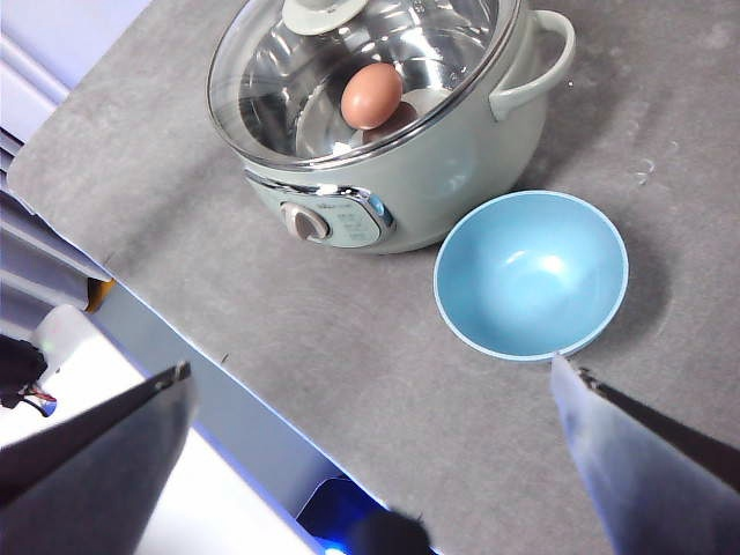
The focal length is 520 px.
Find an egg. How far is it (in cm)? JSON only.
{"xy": [372, 95], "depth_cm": 42.0}
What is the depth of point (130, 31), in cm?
78.9
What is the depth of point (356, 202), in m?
0.350
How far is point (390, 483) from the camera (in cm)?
36.7
